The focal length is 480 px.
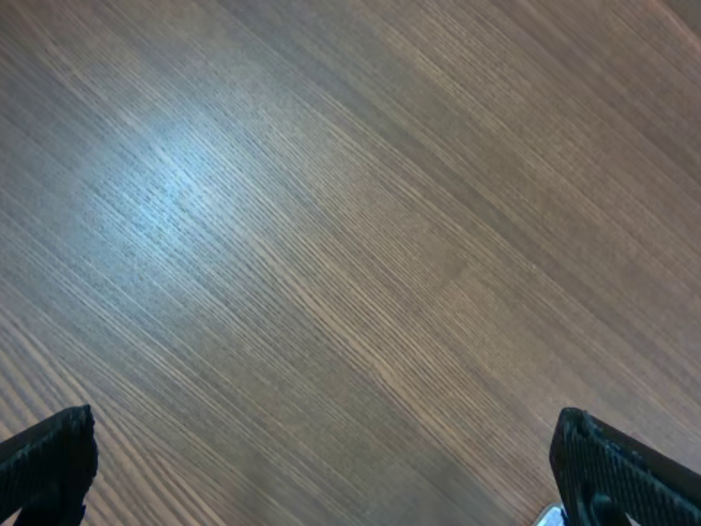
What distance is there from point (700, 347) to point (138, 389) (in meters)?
0.39

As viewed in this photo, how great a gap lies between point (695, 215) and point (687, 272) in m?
0.05

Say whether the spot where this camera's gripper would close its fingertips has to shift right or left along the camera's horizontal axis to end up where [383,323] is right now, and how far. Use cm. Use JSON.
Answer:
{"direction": "right", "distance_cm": 2.6}

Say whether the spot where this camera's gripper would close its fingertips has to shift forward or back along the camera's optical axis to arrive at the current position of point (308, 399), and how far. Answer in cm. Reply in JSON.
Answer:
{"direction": "forward", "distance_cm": 19.6}

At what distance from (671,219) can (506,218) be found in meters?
0.14

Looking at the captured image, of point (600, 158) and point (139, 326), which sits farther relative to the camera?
point (600, 158)

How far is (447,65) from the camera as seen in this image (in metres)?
0.35

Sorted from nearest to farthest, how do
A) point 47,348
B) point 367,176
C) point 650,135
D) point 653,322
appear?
point 47,348, point 367,176, point 653,322, point 650,135

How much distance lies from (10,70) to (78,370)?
0.633 feet

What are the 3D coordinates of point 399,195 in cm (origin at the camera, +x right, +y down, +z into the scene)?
(3.3, -4.6, 32.5)

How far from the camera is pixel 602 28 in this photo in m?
0.38

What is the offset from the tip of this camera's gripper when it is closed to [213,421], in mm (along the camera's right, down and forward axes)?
(-76, 60, 183)

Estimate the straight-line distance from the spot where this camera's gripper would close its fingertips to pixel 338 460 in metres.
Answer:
0.21

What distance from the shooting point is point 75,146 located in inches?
11.29

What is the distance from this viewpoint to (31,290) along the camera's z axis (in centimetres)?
26.9

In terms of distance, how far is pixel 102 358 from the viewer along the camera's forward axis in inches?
10.67

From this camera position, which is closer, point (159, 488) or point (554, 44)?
point (159, 488)

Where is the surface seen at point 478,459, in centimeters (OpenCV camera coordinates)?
(8.2, 12.6, 30.7)

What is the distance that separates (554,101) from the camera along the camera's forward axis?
36.2cm

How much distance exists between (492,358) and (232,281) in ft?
0.58

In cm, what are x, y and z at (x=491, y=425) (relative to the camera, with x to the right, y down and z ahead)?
(9.1, 10.6, 31.2)

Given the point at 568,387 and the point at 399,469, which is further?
the point at 568,387

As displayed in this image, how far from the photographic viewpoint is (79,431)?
0.286 ft

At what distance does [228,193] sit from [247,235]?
1.19 inches

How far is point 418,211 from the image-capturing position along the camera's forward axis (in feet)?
1.07

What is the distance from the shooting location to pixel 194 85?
12.16 inches

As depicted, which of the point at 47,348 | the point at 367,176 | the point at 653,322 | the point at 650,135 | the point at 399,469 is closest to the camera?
the point at 47,348
